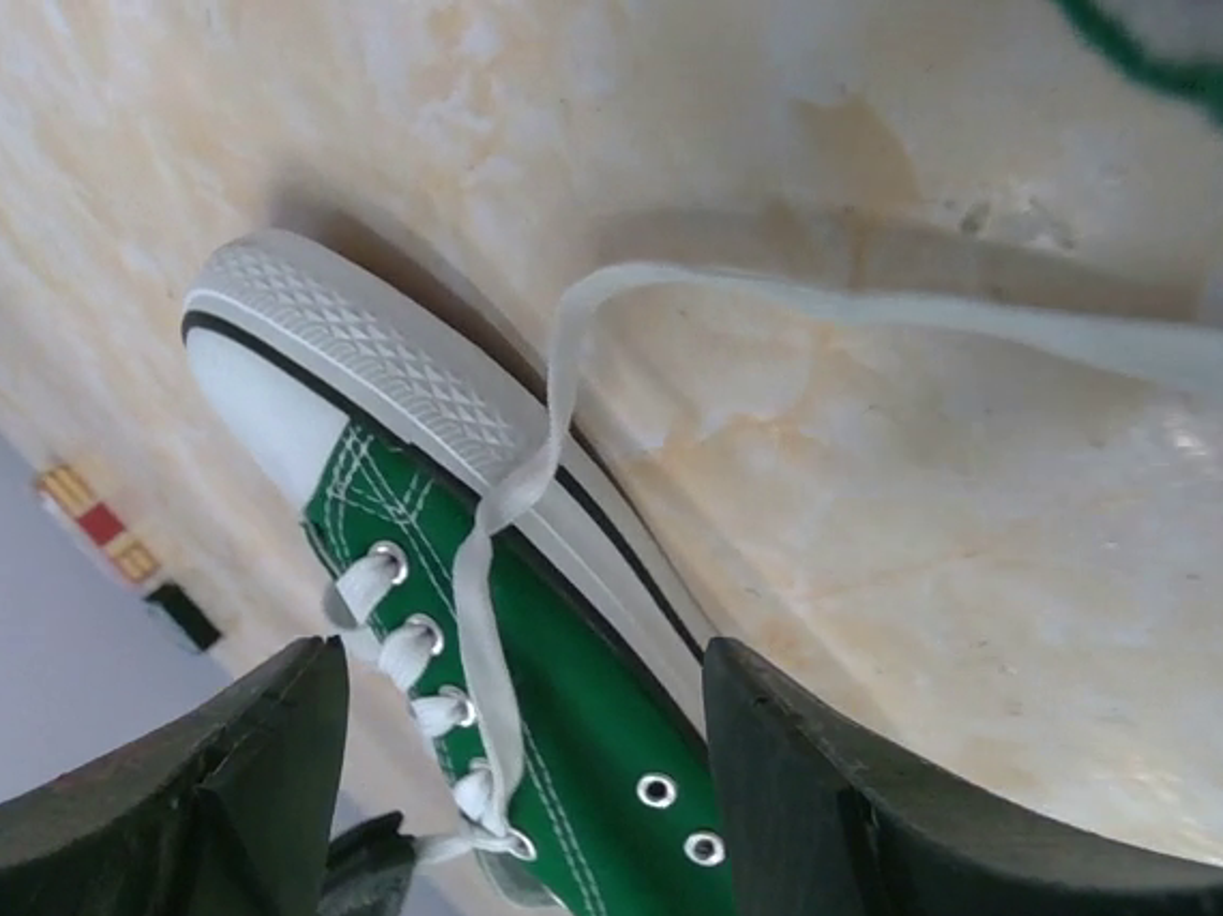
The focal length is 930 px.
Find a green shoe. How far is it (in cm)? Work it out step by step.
Location: (533, 631)
Edge pixels: (393, 681), (660, 551)
Size in pixels = sqrt((660 - 393)^2 + (681 - 551)^2) = 297 px
Physical size: about 6.6 cm
Distance = focal length * physical size / size in pixels = 930 * 6.6 / 297 = 20.7 cm
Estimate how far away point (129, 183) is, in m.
0.275
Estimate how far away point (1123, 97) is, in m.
0.099
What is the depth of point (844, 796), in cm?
8.3
